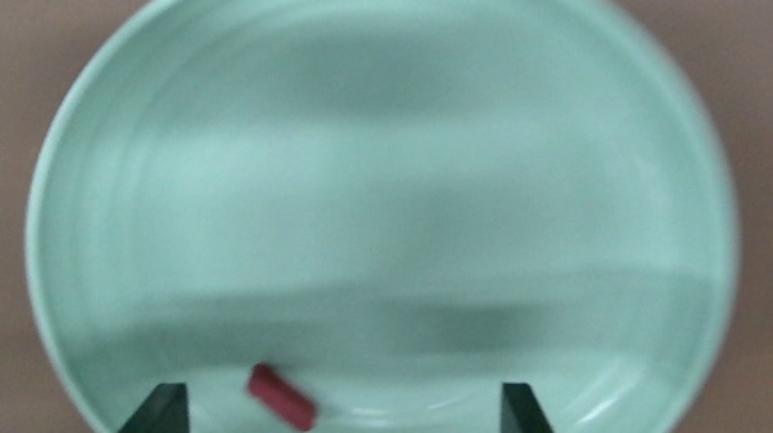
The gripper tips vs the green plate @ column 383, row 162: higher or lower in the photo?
lower
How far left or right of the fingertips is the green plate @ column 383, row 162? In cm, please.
1.0 right
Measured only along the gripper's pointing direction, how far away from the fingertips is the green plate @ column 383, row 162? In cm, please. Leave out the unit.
1.8
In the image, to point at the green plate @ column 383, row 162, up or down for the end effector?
up
